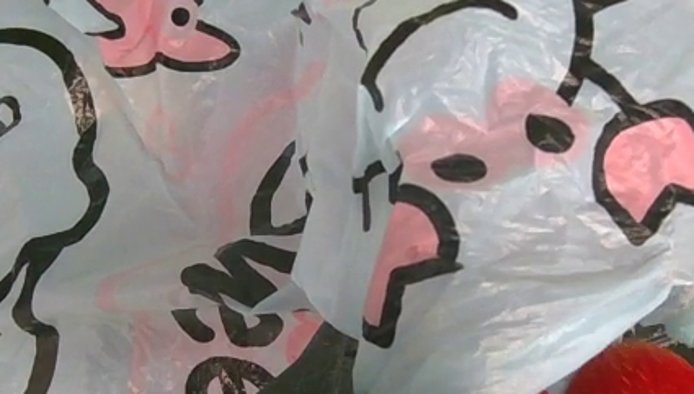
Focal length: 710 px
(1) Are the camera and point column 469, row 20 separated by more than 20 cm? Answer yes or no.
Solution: no
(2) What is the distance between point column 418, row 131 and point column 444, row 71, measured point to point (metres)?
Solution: 0.009 m
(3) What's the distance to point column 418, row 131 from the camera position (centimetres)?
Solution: 8.8 cm
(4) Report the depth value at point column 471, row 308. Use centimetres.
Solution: 8.3 cm
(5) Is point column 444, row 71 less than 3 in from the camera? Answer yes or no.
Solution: no
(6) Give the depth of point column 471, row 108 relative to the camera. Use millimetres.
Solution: 89 mm
